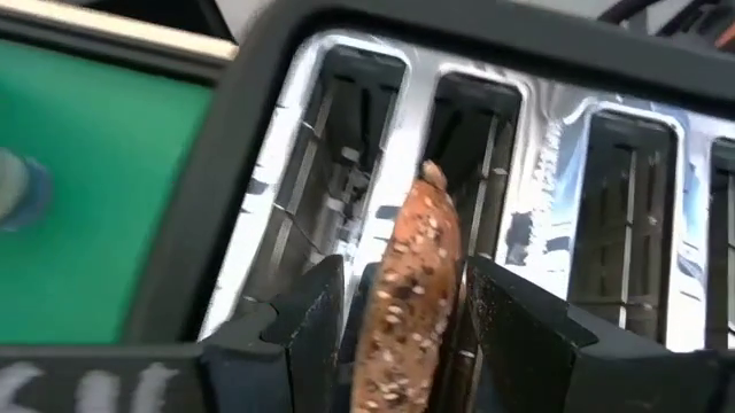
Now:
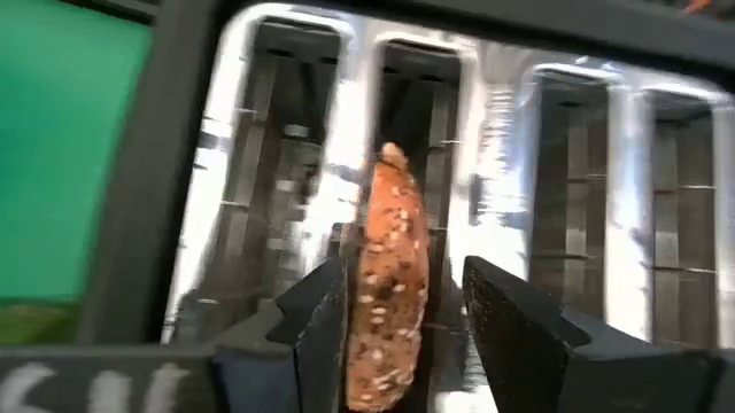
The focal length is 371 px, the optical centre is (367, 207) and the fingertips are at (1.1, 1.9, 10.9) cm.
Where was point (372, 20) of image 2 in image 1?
[432, 52]
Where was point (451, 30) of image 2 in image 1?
[507, 66]
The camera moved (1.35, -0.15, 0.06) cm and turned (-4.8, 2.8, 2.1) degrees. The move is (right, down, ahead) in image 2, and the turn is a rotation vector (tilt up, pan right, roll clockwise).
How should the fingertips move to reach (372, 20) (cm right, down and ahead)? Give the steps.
In image 1: (432, 52)
Lens distortion: small
Corrected for the turn = (432, 52) rotated by (4.8, -2.8, -2.1) degrees = (409, 13)
Shift in x = 409 - 372 = 37 px
Pixels from centre = 409 - 367 = 42 px
Depth = (focal length * move right - pixels from centre * move ahead) / shift = (371 * 1.35 - 42 * 0.06) / 37 = (500.85 - 2.52) / 37 = 498.33 / 37 = 13.5 cm
Right of the camera = (x - centre x) * depth / focal length = (372 - 367) * 13.5 / 371 = 0.2 cm
Down from the camera = (y - centre y) * depth / focal length = (20 - 207) * 13.5 / 371 = -6.8 cm
From the fingertips = (right, down, depth) - fingertips = (0.2, -6.8, 13.5) - (1.1, 1.9, 10.9) = (-0.9, -8.7, 2.6) cm
Between the fingers? no
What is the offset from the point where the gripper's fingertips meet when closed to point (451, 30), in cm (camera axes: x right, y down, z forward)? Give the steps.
In image 1: (507, 66)
Lens distortion: small
Corrected for the turn = (507, 66) rotated by (4.8, -2.8, -2.1) degrees = (485, 27)
Shift in x = 485 - 451 = 34 px
Pixels from centre = 485 - 367 = 118 px
Depth = (focal length * move right - pixels from centre * move ahead) / shift = (371 * 1.35 - 118 * 0.06) / 34 = (500.85 - 7.08) / 34 = 493.77 / 34 = 14.5 cm
Right of the camera = (x - centre x) * depth / focal length = (451 - 367) * 14.5 / 371 = 3.3 cm
Down from the camera = (y - centre y) * depth / focal length = (30 - 207) * 14.5 / 371 = -6.9 cm
From the fingertips = (right, down, depth) - fingertips = (3.3, -6.9, 14.5) - (1.1, 1.9, 10.9) = (2.2, -8.8, 3.6) cm
Between the fingers? no
